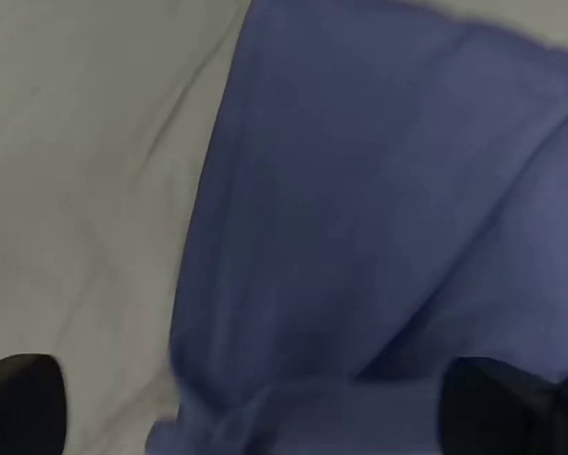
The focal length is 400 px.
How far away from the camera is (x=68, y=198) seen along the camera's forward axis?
213 mm

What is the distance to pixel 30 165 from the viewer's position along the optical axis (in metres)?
0.218

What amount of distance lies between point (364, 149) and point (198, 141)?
11.4cm

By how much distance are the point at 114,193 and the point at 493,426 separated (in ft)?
0.712

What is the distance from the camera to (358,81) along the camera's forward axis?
0.306 m

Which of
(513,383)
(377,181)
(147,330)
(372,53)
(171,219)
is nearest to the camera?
(513,383)

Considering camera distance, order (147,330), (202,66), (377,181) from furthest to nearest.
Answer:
(202,66) → (377,181) → (147,330)

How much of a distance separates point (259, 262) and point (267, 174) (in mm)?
61

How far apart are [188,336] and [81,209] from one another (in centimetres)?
9.8

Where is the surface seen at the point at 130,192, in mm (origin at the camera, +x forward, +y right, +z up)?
(222, -91, 19)

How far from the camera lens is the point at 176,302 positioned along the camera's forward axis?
7.69 inches

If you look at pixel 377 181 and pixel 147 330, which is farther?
pixel 377 181

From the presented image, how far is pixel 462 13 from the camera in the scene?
0.406 metres

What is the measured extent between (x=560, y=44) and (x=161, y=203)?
0.564m

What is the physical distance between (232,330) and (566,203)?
277mm

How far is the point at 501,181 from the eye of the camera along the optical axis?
0.910ft

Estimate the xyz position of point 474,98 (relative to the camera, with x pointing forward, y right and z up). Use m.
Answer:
(0.323, 0.176, 0.112)

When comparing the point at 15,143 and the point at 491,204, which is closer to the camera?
the point at 15,143

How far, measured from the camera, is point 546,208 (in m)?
0.269

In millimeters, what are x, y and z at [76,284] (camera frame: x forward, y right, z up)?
(191, -108, -33)

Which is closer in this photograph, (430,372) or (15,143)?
(430,372)

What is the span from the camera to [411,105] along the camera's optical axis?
30.1 centimetres

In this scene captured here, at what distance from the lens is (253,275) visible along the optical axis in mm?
209
